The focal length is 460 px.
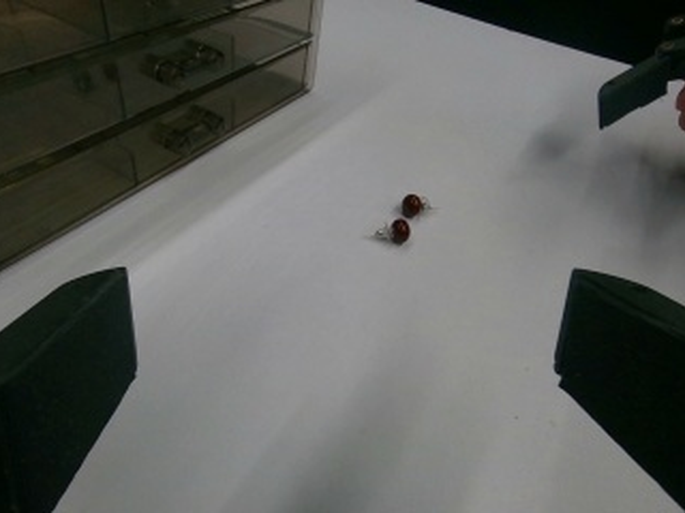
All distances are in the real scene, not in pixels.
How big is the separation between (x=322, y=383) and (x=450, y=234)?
0.360ft

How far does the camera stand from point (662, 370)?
0.241 feet

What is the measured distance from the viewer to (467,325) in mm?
196

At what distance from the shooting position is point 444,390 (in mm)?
173

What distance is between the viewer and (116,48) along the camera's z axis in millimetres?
174

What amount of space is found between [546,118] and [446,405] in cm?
26.0

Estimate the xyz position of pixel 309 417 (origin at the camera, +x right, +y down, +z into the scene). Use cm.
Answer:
(-1.1, 5.4, 15.6)

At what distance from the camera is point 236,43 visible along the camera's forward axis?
23.2 cm

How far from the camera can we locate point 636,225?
0.882 feet

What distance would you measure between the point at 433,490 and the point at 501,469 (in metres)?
0.03

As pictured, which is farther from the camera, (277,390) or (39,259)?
(39,259)

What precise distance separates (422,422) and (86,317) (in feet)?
0.41

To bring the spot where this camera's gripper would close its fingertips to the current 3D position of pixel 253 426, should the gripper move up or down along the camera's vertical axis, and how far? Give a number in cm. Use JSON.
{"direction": "down", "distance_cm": 4.9}

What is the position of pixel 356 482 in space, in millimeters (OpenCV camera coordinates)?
(4, 70, 144)

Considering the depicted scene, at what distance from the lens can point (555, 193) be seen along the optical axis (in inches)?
10.99

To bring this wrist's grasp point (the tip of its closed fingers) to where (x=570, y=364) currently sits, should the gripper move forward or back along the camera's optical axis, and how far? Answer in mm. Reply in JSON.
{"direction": "back", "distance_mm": 23}

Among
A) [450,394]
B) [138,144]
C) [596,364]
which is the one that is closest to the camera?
[596,364]

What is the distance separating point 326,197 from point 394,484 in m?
0.14

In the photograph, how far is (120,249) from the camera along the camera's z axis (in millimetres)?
192

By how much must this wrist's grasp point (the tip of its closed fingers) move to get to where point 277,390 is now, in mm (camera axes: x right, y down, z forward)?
(-24, 40, 47)

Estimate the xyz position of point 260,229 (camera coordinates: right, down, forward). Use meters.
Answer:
(-0.039, -0.013, 0.216)

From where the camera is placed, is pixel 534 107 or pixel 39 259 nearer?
pixel 39 259

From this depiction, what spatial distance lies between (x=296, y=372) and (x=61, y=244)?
0.380 feet

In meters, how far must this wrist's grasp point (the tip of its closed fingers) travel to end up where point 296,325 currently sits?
0.07

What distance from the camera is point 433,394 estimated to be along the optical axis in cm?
17.1

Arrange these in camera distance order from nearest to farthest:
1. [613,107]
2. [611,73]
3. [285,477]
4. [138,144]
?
[285,477] → [138,144] → [613,107] → [611,73]

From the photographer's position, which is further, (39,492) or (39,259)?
(39,259)
